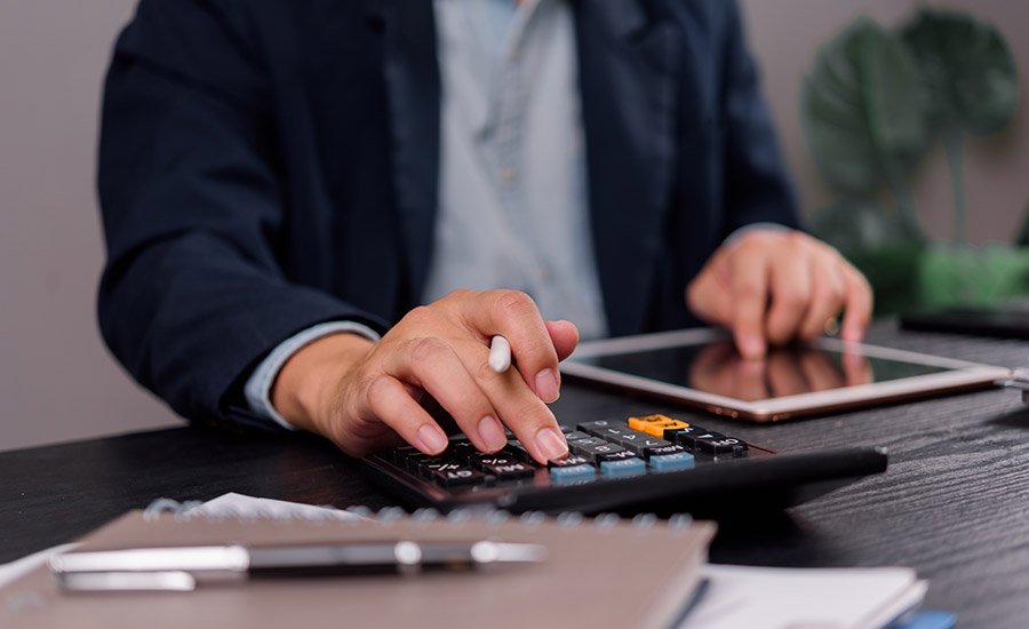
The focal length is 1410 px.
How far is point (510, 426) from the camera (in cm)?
54.6
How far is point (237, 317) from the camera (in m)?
0.730
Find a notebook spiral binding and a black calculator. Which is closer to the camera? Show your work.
Notebook spiral binding: pixel (417, 516), depth: about 44.9 cm
Black calculator: pixel (619, 470), depth: about 49.7 cm
Compare the depths: 44.9 < 49.7
Closer: notebook spiral binding
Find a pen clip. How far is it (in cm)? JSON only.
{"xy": [127, 581], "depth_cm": 39.8}
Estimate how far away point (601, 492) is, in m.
0.467
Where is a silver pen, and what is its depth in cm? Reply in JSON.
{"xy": [276, 560], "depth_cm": 39.1}
